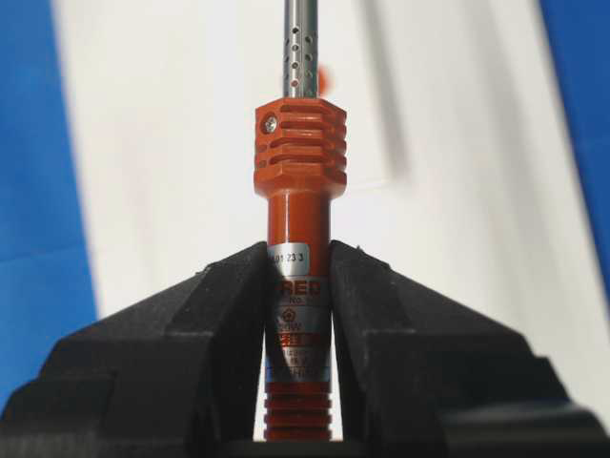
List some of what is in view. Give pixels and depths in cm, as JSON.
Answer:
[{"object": "soldering iron", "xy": [299, 142], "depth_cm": 15.4}]

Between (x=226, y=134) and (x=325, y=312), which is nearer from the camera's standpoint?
(x=325, y=312)

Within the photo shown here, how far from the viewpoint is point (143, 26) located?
0.297 metres

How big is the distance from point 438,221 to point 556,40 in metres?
0.104

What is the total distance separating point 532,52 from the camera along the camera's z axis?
280 millimetres

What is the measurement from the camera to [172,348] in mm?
80

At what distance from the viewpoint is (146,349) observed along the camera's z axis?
0.263 feet

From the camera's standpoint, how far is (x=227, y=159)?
0.284m

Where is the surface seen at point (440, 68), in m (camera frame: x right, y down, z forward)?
(0.064, -0.077, 0.282)

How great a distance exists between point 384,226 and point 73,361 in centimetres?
20.8

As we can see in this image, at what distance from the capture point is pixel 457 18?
284 millimetres

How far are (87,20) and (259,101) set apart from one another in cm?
9.6

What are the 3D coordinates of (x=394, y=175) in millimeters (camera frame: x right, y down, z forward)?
(42, -28, 277)

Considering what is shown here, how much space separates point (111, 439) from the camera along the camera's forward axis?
66mm

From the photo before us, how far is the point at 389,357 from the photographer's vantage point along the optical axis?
79 millimetres

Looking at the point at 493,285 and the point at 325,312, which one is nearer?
the point at 325,312

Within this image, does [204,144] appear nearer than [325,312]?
No
